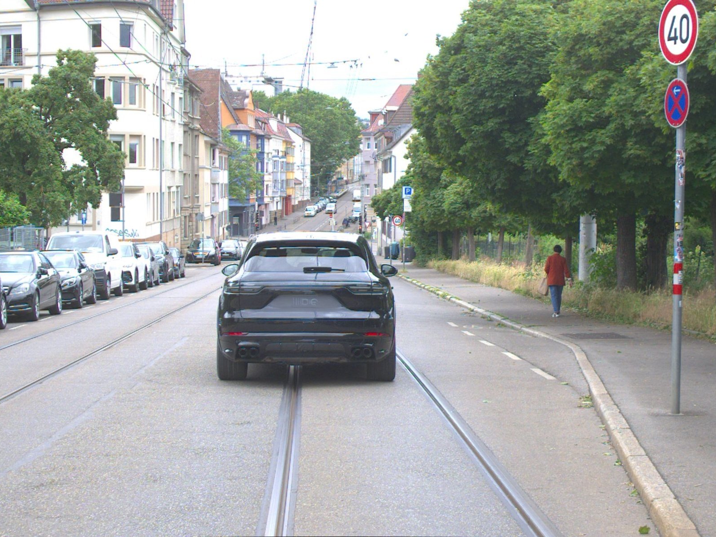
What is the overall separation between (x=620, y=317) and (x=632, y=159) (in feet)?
25.7

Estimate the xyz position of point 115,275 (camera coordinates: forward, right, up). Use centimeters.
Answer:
(4230, -672, -20)

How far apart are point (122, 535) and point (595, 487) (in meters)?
3.47

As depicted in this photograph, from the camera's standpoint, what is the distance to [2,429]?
13.0 m

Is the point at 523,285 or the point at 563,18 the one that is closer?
the point at 563,18

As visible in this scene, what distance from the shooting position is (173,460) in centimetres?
1108

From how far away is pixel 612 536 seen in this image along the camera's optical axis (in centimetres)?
843

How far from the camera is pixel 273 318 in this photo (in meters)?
15.8

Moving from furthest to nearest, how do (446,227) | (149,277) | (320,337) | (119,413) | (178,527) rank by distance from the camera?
1. (446,227)
2. (149,277)
3. (320,337)
4. (119,413)
5. (178,527)

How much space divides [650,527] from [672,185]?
643 inches

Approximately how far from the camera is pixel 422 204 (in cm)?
7525

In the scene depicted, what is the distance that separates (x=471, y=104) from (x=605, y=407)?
1618 centimetres

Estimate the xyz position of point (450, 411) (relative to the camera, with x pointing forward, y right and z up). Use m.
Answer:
(14.91, 0.90, -1.37)

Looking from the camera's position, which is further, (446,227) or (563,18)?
(446,227)

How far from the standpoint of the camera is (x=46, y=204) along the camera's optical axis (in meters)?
59.2

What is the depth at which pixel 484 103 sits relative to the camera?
30.5 metres

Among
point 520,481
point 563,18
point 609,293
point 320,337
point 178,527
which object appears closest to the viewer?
point 178,527

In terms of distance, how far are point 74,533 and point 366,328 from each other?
305 inches

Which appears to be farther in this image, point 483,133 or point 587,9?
point 483,133

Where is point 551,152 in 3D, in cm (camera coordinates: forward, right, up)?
(2949, 372, 221)

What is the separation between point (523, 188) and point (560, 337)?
748 cm

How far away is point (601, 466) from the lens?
11239 millimetres

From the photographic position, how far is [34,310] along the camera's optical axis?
98.8ft
